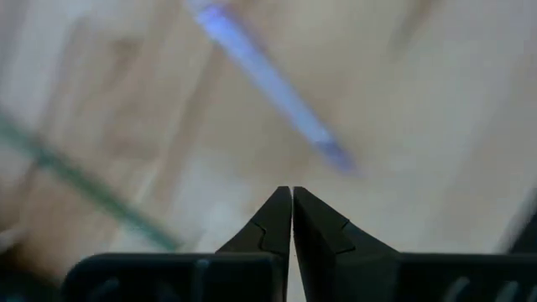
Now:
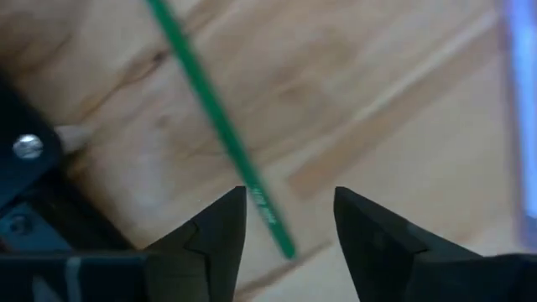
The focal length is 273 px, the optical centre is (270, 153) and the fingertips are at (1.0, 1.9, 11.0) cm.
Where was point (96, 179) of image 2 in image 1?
[38, 258]
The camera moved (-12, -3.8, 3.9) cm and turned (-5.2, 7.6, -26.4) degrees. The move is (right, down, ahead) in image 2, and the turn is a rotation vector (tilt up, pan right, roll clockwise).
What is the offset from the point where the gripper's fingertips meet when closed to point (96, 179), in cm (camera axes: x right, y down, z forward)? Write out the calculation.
Same point in image 1: (38, 258)
Lens distortion: small
With the camera's turn undone = (38, 258) rotated by (5.2, -7.6, 26.4) degrees = (-49, 108)
Shift in x = -49 - 96 = -145 px
Pixels from centre = -49 - 270 = -319 px
Depth = (focal length * move right - pixels from centre * move ahead) / shift = (273 * (-12) - (-319) * 3.9) / (-145) = (-3276 - (-1244.1)) / (-145) = -2031.9 / (-145) = 14.0 cm
Right of the camera = (x - centre x) * depth / focal length = (96 - 270) * 14.0 / 273 = -8.9 cm
Down from the camera = (y - centre y) * depth / focal length = (179 - 153) * 14.0 / 273 = 1.3 cm
From the fingertips = (right, down, depth) - fingertips = (-8.9, 1.3, 14.0) - (1.0, 1.9, 11.0) = (-9.9, -0.6, 3.0) cm
Between the fingers? no
